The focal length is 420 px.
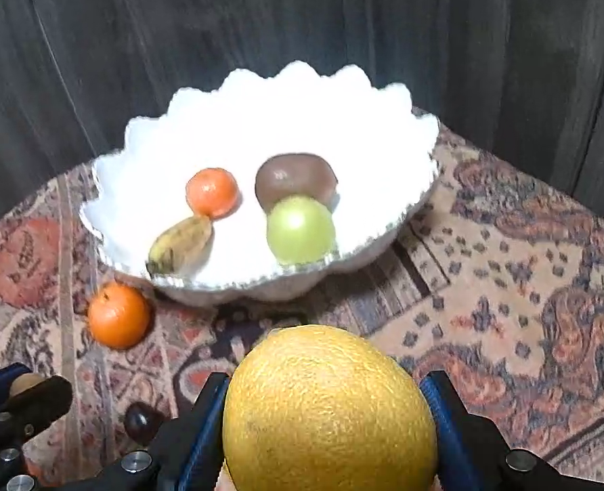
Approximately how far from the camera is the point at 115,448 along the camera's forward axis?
22.8cm

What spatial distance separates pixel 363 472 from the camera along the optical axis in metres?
0.075

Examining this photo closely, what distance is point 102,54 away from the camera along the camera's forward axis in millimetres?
445

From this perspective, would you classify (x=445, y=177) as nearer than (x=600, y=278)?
No

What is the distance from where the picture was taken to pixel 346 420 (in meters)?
0.080

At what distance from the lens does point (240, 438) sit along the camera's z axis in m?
0.085

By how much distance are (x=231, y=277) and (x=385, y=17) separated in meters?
0.451

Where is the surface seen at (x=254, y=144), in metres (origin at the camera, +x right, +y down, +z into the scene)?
(-0.047, -0.101, 0.408)

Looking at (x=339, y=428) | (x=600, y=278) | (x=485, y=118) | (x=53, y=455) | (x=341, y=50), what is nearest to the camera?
(x=339, y=428)

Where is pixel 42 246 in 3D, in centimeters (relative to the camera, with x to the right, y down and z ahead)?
(-27.3, -0.3, 37.8)

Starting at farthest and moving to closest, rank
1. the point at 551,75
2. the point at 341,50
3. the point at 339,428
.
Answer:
1. the point at 341,50
2. the point at 551,75
3. the point at 339,428

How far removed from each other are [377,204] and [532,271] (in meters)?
0.131

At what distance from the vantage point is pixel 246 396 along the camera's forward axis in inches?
3.56

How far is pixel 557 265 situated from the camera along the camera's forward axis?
0.270 m

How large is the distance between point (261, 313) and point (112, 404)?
0.408 feet

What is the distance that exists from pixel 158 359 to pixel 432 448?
0.230m

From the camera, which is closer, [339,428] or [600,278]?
[339,428]

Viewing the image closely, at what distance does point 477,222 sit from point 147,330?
0.267 meters

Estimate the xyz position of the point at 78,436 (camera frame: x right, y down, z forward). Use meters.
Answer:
(-0.155, 0.127, 0.233)

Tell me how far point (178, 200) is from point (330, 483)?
12.97 inches

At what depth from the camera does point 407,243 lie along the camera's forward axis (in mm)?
308

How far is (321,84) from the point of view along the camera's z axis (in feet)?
1.304

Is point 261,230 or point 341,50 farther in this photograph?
point 341,50
